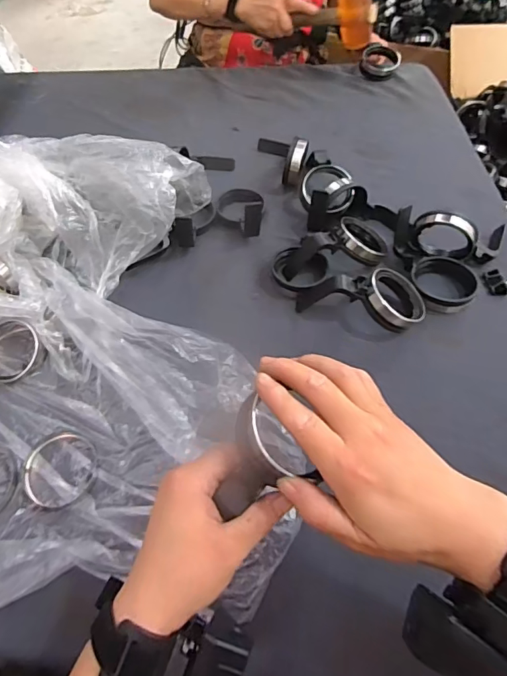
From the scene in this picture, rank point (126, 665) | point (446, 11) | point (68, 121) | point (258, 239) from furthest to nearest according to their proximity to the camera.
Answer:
point (446, 11), point (68, 121), point (258, 239), point (126, 665)

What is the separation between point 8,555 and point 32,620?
5.5cm

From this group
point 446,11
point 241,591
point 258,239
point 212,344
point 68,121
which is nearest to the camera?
point 241,591

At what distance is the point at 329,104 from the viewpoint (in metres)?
0.80

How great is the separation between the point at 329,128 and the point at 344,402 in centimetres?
61.4

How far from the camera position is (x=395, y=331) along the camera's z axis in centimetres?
55.4

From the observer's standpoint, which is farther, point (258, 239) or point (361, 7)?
point (361, 7)

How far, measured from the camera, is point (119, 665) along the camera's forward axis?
287mm

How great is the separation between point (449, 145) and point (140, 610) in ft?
2.41

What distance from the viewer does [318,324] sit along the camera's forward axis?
0.56 metres

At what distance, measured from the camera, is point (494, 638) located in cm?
28.3

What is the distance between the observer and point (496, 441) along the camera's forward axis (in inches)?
19.22

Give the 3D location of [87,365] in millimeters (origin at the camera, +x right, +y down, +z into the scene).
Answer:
(-185, 27, 494)

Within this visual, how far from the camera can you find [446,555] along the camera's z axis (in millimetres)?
299

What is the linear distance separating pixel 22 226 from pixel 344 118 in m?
0.57

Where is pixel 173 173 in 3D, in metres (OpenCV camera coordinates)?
(-0.094, -0.195, 0.503)

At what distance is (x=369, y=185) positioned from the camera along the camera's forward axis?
0.71 m

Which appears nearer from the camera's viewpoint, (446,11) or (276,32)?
(276,32)

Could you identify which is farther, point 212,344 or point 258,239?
point 258,239

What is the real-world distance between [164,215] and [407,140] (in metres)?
0.45

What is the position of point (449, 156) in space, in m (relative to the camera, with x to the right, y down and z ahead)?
(0.294, -0.285, 0.711)

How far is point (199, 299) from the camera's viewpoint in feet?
1.88

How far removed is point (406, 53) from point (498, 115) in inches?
15.66
